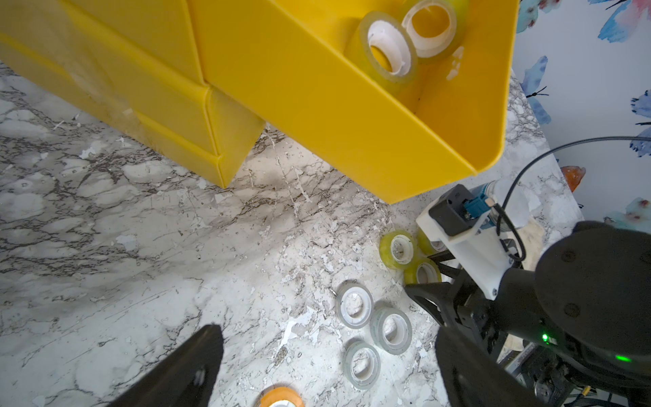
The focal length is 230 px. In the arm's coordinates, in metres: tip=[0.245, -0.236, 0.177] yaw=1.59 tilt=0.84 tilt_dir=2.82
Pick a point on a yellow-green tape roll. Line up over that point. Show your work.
Yellow-green tape roll: at (380, 33)
Where the gripper would land: (274, 305)
Gap right in the picture ≈ 0.032 m
Gap up in the picture ≈ 0.163 m
Picture right, in the arm's axes = (cos(yaw), sin(yaw)) = (cos(1.59), sin(1.59)) = (-0.019, 1.000)
Picture up, in the arm's axes = (-sin(yaw), cos(yaw)) = (-1.000, -0.019)
Move = gap right × picture right + gap up × picture up = 0.032 × (-0.019, 1.000) + 0.163 × (-1.000, -0.019) = (-0.164, 0.029) m
New position = tip + move = (0.245, -0.236) + (-0.164, 0.029) = (0.081, -0.207) m
Length of the move = √((-0.164)² + 0.029²) = 0.167 m
Already lined up (within 0.02 m)? 0.167 ≥ 0.02, so no
